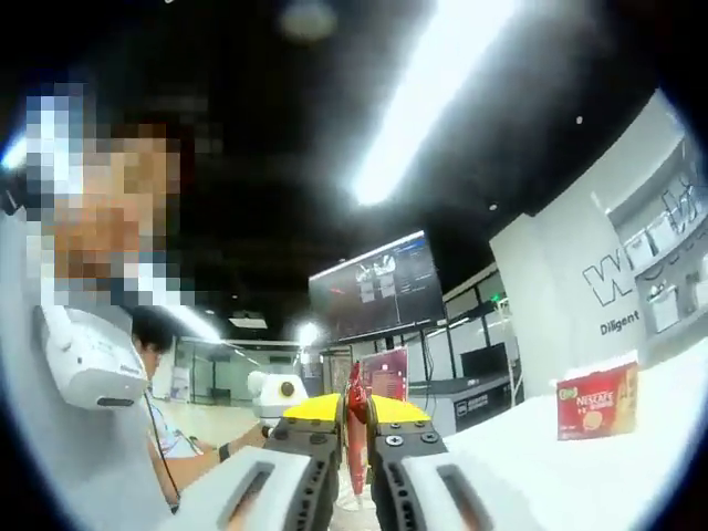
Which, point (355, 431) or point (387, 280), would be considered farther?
point (387, 280)

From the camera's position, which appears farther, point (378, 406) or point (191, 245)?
point (191, 245)

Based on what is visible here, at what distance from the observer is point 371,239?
2.858 metres

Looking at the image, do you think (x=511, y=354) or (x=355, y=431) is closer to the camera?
(x=355, y=431)

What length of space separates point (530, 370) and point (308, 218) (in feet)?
10.177

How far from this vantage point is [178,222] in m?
2.215

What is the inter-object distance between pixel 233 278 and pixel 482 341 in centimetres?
439.1

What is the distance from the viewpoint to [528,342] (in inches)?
83.85

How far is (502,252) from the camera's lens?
261.5cm

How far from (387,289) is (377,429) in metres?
0.799

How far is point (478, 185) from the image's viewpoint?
2007 mm

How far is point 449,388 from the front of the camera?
93.82 inches

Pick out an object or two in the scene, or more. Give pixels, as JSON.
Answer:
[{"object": "red Nescafe box", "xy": [597, 403]}]

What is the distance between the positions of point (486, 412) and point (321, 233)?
110.78 inches

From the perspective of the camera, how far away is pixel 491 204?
221.3 centimetres

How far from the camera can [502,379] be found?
2.194 m

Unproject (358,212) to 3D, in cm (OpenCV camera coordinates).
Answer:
(2.5, -79.4, 241.9)

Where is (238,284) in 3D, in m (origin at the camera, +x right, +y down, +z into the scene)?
(-2.034, -0.035, 3.660)
